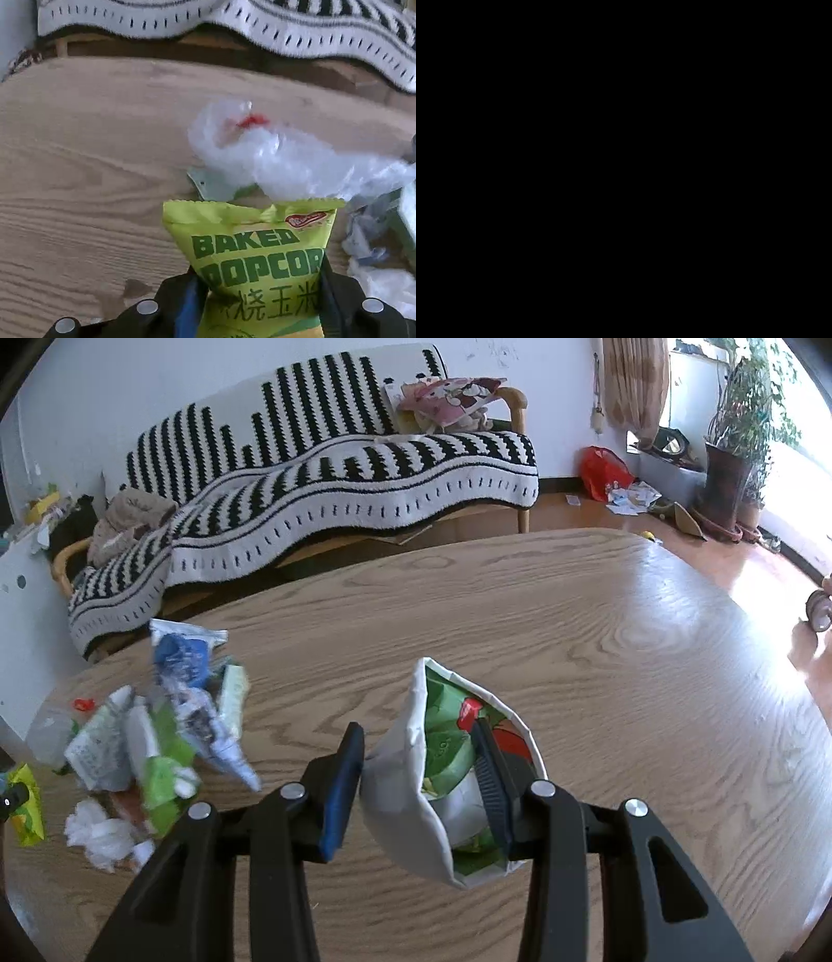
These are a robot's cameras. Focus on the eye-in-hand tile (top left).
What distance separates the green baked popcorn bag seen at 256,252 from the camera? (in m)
Looks like 0.096 m.
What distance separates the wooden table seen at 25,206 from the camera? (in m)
Looks like 0.203 m.
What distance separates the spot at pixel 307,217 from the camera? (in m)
Looks like 0.105 m.
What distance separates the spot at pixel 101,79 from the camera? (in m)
Looks like 0.322 m.
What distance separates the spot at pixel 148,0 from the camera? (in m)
Looks like 0.670 m.
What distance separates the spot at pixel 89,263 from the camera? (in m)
Looks like 0.180 m.
